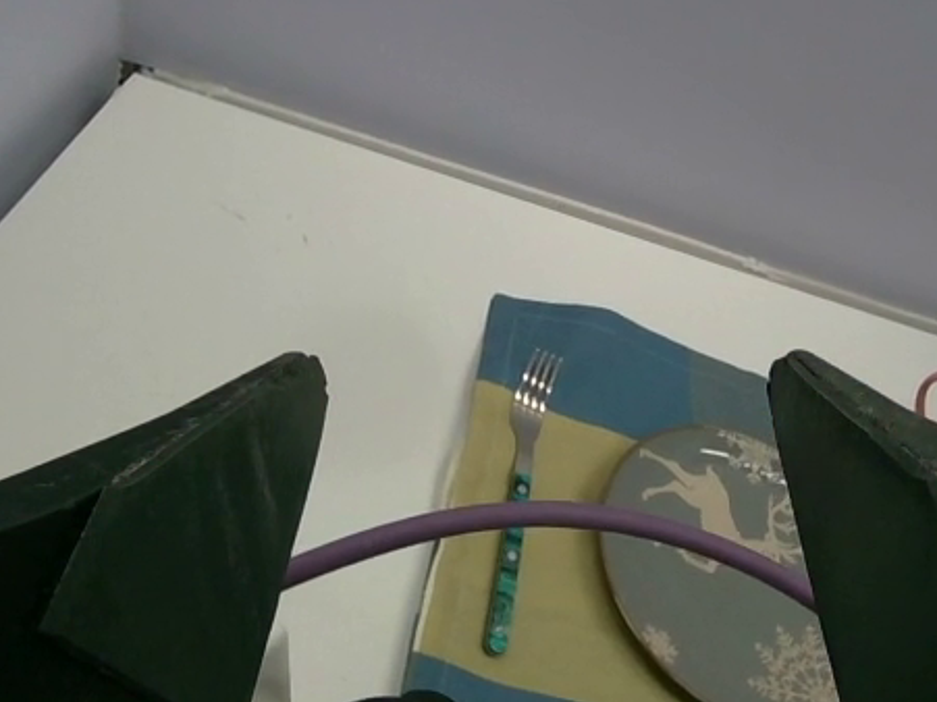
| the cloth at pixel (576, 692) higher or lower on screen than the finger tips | Lower. |
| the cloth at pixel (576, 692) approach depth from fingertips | 2 cm. |
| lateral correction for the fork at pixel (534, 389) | Left. |
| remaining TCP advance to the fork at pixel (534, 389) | 22 cm. |
